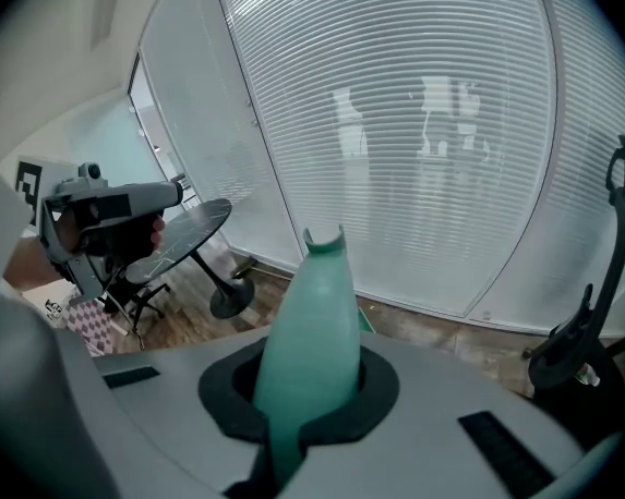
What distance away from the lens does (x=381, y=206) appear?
2.180ft

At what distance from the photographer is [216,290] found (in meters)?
1.413

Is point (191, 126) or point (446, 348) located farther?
point (191, 126)

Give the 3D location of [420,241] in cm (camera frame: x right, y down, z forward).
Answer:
(48.9, -3.2, 67.3)

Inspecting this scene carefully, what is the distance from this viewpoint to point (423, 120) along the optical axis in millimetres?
375

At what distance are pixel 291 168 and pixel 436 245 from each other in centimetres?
76.9

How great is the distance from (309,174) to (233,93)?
573 mm

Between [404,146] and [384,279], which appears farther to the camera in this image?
[384,279]

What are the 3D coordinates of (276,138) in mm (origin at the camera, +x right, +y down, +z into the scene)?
(-166, -514, 663)

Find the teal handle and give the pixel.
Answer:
(311, 313)

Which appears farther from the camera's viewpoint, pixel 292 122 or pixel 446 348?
pixel 446 348

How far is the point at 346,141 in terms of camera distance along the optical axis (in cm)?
54.4

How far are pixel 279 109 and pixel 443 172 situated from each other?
686mm

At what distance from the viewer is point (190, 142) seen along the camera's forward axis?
94.7 cm

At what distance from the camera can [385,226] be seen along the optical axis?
718 millimetres

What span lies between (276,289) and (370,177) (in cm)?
108.6

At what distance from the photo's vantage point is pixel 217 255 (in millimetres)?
1872

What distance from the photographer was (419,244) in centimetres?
68.7
